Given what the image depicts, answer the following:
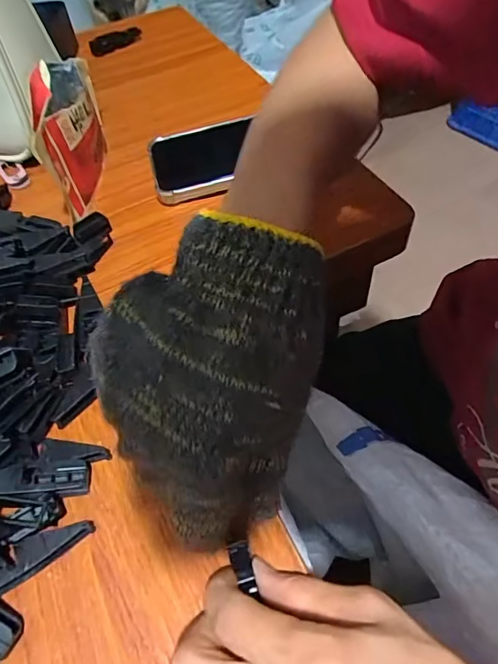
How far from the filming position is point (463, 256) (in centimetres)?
118.4

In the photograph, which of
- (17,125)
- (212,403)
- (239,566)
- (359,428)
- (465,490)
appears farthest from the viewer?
(17,125)

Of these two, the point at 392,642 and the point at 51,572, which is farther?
the point at 51,572

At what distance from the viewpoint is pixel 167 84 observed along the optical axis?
1.699 feet

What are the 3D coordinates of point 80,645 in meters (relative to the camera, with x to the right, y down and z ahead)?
(-0.076, 0.142, 0.215)

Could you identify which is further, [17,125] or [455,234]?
[455,234]

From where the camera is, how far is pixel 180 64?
54.0cm

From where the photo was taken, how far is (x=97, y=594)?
0.227 metres

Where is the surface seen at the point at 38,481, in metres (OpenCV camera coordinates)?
(-0.108, 0.077, 0.246)

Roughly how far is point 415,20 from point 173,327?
7.36 inches

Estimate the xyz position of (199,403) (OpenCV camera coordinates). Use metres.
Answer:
(-0.017, 0.025, 0.166)

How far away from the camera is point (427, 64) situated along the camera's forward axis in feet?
0.773

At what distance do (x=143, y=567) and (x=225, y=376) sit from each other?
128mm

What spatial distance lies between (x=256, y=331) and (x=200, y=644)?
12.3 cm

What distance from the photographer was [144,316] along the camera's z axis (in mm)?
182

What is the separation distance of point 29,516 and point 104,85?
46.1 centimetres

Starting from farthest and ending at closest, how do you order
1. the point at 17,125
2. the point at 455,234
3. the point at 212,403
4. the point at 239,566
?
the point at 455,234 → the point at 17,125 → the point at 239,566 → the point at 212,403

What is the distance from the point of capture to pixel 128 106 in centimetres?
48.9

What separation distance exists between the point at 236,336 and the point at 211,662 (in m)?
0.119

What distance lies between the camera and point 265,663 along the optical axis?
166mm

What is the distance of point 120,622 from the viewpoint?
0.220 meters

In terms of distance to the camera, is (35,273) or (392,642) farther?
(35,273)

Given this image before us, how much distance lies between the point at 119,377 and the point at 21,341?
0.151 meters
